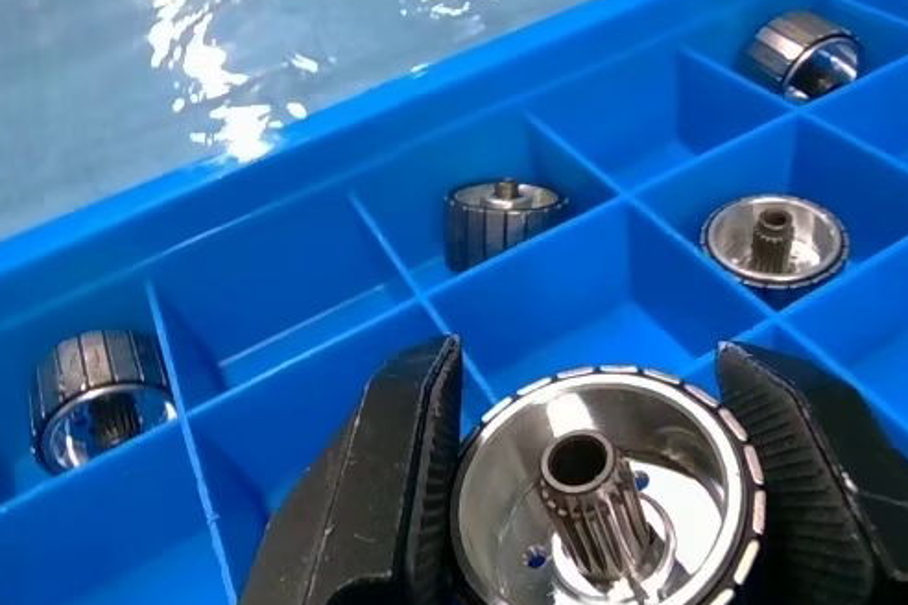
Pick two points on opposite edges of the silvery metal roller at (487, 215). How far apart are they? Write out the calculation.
Physical size ≈ 3.0 cm
Opposite edges: (446, 237), (545, 187)
Size in pixels = √((545 − 446)² + (237 − 187)²) = 111 px
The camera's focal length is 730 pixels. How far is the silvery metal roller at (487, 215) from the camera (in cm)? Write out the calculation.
Depth = focal length × physical size ÷ size in pixels = 730 × 3.0 ÷ 111 = 19.7 cm
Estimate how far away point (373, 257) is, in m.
0.19
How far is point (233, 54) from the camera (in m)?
0.35
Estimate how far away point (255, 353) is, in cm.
19.6
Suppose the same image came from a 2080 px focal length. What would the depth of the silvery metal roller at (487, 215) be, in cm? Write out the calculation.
Depth = focal length × physical size ÷ size in pixels = 2080 × 3.0 ÷ 111 = 56.2 cm
